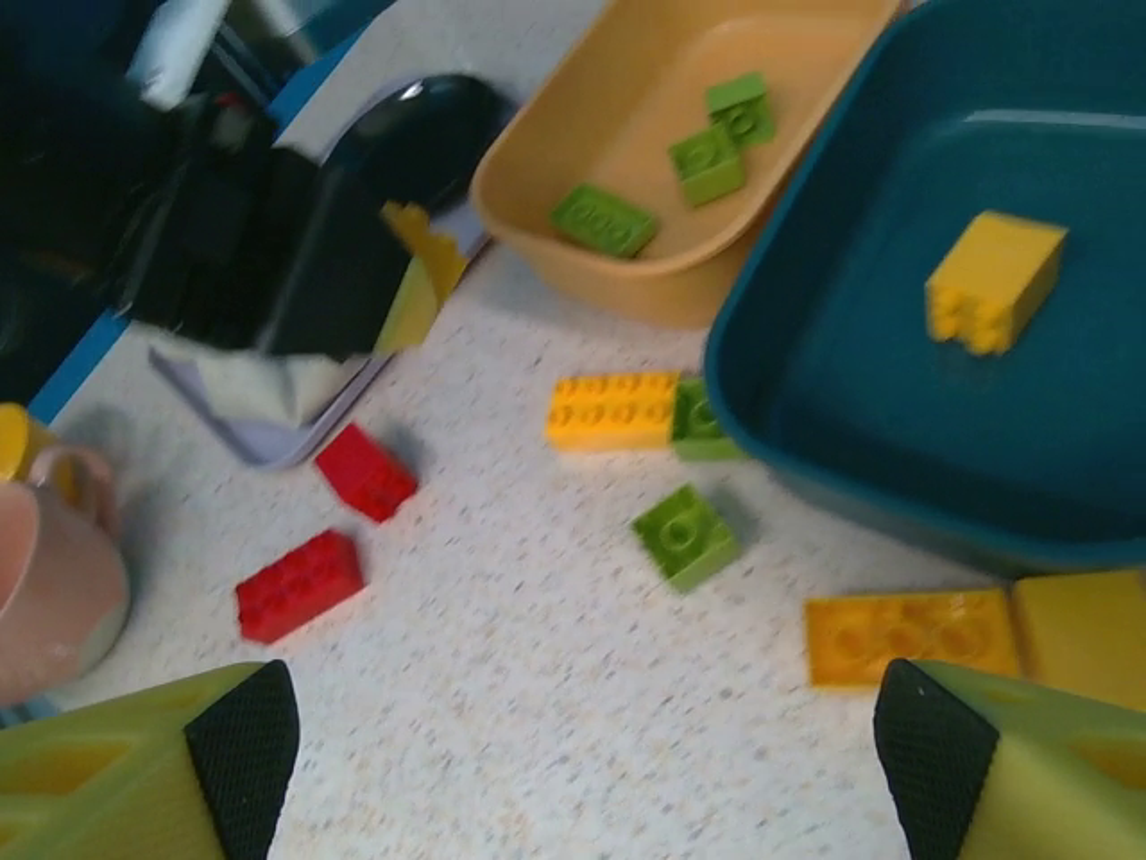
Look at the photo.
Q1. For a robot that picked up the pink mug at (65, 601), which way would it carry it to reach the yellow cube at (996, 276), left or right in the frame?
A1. Right

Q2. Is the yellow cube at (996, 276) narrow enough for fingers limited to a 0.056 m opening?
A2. Yep

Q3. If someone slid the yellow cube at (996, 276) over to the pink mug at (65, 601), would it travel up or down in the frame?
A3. Down

